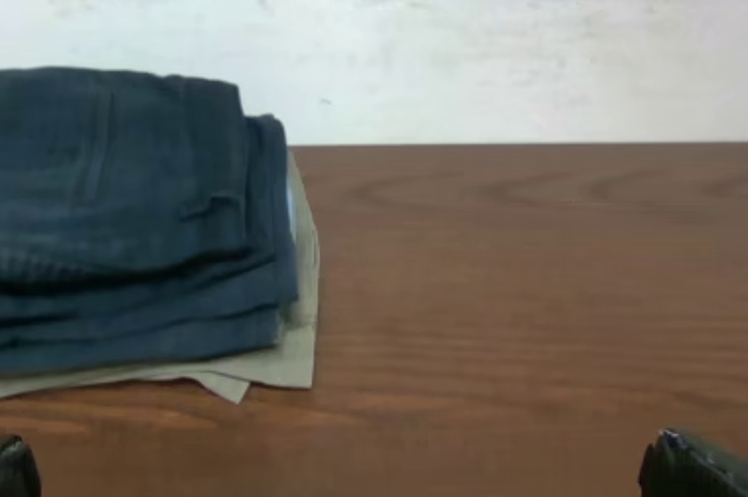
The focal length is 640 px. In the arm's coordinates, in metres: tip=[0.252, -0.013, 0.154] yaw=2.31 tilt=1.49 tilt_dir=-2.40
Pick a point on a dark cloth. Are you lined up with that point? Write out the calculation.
Dark cloth: pixel (42, 231)
Going straight down, the gripper lands: below the picture
Gap right in the picture ≈ -0.151 m
Gap up in the picture ≈ 0.219 m
Picture right, in the arm's axes = (cos(yaw), sin(yaw)) = (cos(2.31), sin(2.31)) = (-0.674, 0.739)
Picture up, in the arm's axes = (-sin(yaw), cos(yaw)) = (-0.739, -0.674)
Move = gap right · picture right + gap up · picture up = -0.151 · (-0.674, 0.739) + 0.219 · (-0.739, -0.674) = (-0.060, -0.259) m
Goal = tip + move = (0.252, -0.013) + (-0.060, -0.259) = (0.192, -0.272) m
Length of the move = √((-0.060)² + (-0.259)²) = 0.266 m
Lined up (within 0.02 m)? 0.266 ≥ 0.02, so no
